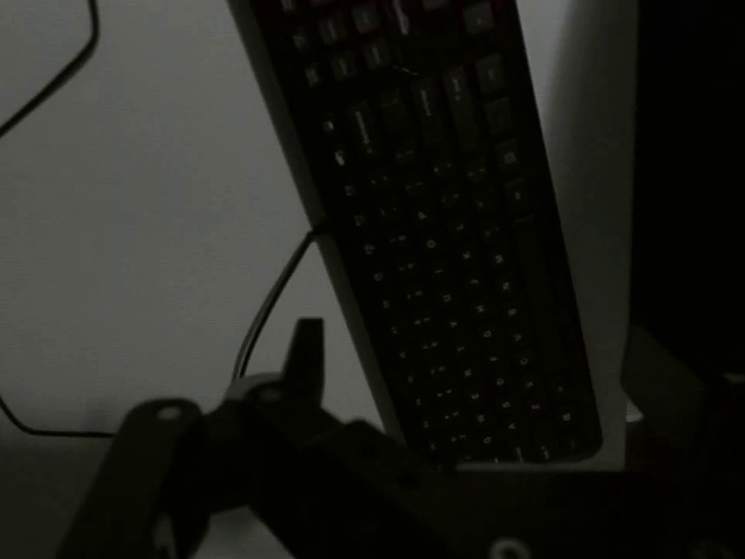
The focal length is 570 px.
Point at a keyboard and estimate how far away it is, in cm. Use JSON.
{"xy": [395, 80], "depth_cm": 31.7}
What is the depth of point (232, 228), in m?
0.363
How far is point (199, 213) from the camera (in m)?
0.359
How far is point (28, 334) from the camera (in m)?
0.387
